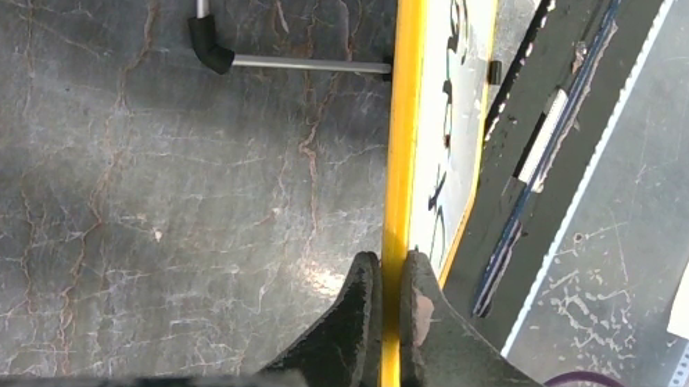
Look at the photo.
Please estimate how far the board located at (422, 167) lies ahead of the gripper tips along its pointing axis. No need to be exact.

12 mm forward.

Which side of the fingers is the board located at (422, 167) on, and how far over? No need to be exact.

Roughly 7 mm right for the board located at (422, 167).

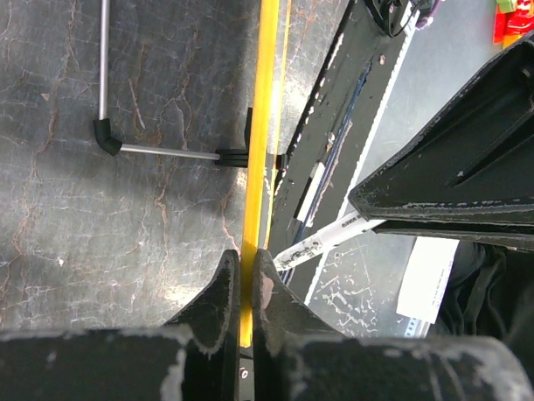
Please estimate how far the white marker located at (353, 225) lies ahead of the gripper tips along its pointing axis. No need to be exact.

13 mm forward.

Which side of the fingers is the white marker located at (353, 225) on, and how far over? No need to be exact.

Roughly 43 mm right for the white marker located at (353, 225).

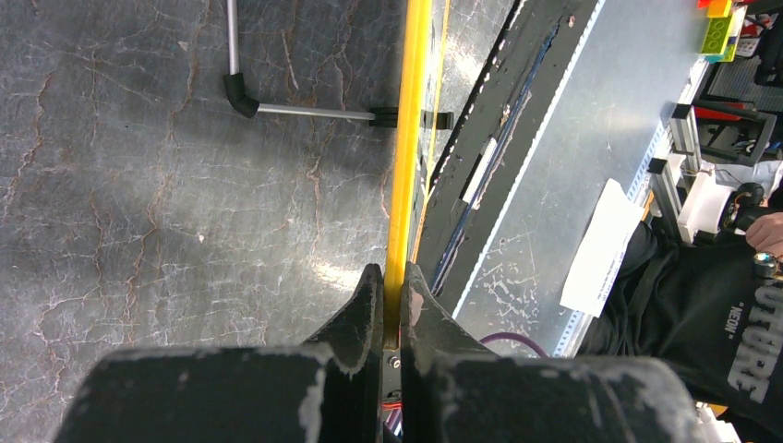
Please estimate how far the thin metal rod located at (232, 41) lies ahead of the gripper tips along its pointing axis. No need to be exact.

134 mm forward.

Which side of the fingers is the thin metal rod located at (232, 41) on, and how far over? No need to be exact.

Roughly 87 mm left for the thin metal rod located at (232, 41).

